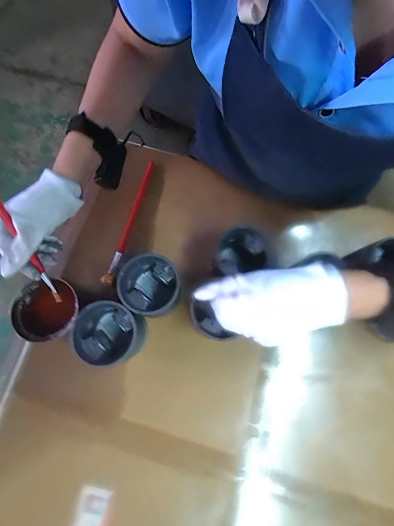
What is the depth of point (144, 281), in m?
0.37
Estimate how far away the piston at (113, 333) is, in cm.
39.0
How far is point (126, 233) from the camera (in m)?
0.49
